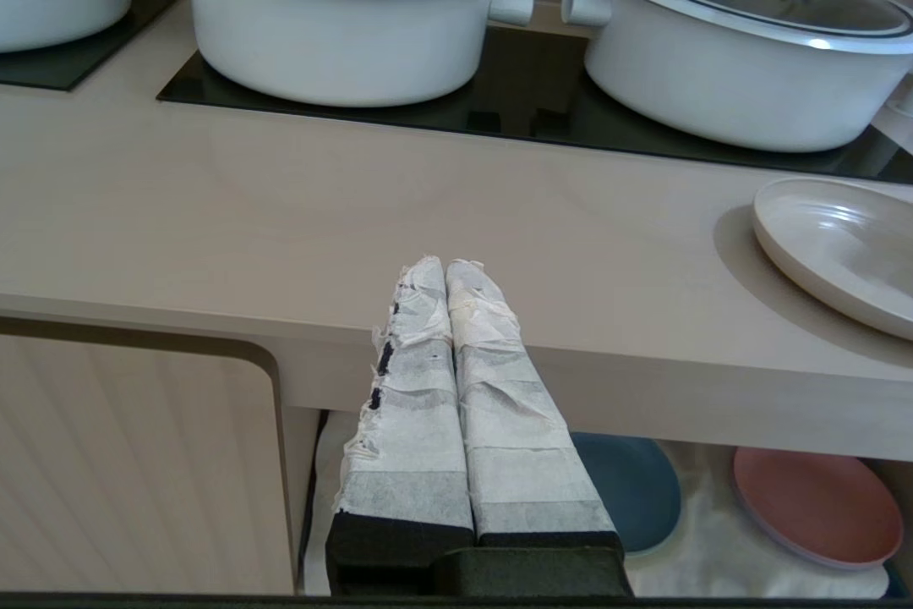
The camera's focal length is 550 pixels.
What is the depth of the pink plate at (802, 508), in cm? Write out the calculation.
Actual span ≈ 20.2 cm
Edge pixels: (742, 502), (902, 518)
Span in the image = √((902 - 742)² + (518 - 502)²) = 161 px
Distance from the camera = focal length × actual span / span in the image = 550 × 20.2 / 161 = 69.0 cm
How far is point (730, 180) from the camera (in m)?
0.526
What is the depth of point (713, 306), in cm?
38.3
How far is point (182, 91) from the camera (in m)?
0.538
